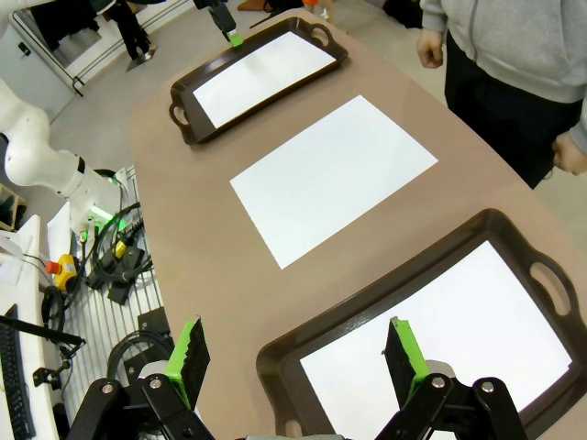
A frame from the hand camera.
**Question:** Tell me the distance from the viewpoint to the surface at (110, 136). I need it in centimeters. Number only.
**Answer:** 247.0

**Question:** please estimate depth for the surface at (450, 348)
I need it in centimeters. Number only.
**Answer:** 35.8

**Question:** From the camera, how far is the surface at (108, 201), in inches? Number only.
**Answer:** 32.3

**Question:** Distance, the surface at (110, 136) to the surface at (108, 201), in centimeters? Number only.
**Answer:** 209.5

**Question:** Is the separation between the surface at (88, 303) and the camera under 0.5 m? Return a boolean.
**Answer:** False

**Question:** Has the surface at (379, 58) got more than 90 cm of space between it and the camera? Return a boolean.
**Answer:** False

